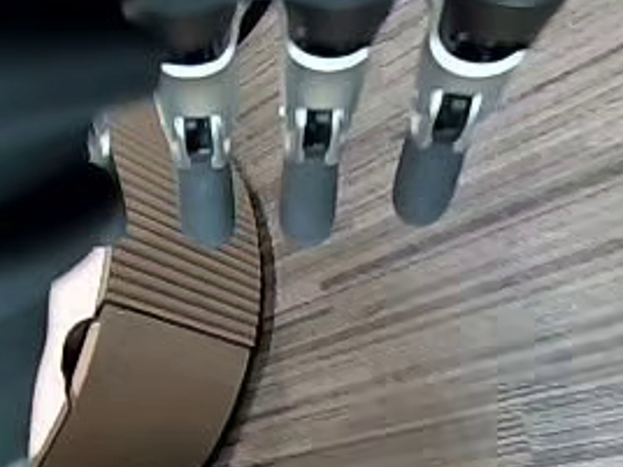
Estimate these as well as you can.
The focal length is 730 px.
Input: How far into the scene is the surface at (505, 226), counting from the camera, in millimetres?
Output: Approx. 722 millimetres.
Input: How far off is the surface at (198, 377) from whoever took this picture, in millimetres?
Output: Approx. 760 millimetres.
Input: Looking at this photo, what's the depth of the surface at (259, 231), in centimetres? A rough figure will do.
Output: Approx. 87 centimetres.
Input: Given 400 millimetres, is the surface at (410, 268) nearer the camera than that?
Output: No.
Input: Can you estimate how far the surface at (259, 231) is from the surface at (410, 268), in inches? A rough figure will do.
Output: Approx. 8 inches.
